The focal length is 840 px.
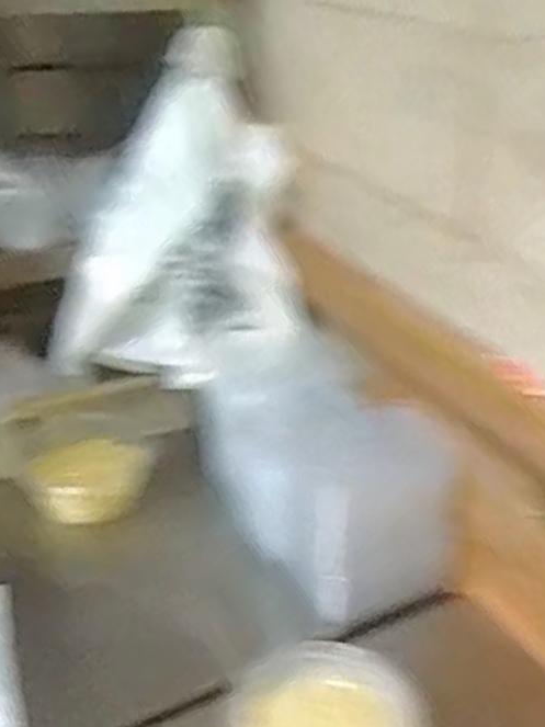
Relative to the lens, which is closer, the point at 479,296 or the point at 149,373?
the point at 479,296

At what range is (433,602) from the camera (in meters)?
0.926

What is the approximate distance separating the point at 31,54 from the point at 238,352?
19.77 inches

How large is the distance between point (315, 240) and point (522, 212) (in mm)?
331

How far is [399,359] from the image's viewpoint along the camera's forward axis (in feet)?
3.063

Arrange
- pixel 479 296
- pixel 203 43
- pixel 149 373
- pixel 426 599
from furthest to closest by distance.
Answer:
pixel 149 373 > pixel 203 43 > pixel 426 599 > pixel 479 296

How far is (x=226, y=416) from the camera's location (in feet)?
3.569

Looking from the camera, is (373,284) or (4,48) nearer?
(373,284)

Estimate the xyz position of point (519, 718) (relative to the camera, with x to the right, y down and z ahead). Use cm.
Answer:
(26.8, 38.6, 85.6)

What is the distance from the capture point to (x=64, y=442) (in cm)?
115.8

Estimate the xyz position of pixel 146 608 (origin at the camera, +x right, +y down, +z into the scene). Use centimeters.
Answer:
(-18.0, 35.1, 118.3)

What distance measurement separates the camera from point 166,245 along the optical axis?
1072 millimetres

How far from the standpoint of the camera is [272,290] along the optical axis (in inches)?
42.91

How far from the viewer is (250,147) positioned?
3.507ft

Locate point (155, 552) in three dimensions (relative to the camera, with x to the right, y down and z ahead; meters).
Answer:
(-0.160, 0.261, 1.146)

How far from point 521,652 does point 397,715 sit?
0.245 meters

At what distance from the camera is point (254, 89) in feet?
3.459

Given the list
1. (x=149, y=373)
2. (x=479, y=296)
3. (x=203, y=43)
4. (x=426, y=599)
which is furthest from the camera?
(x=149, y=373)

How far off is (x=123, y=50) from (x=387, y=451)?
0.742 m

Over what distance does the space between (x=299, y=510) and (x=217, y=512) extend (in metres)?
0.255

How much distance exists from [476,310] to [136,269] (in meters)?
0.454

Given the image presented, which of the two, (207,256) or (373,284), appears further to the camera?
(207,256)

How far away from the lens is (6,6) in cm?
95.4
